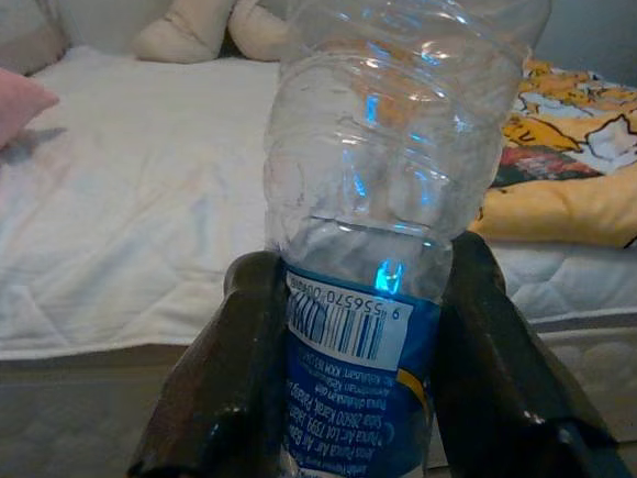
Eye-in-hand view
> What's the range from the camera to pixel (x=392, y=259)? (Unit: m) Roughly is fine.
about 0.07 metres
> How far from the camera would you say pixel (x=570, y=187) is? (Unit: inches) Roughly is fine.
about 20 inches
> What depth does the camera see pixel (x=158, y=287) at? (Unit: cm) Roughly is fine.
about 44 centimetres
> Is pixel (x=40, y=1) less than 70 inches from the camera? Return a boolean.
true
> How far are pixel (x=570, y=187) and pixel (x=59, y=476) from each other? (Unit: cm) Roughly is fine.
about 66 centimetres
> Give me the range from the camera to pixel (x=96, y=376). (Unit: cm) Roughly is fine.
about 44 centimetres
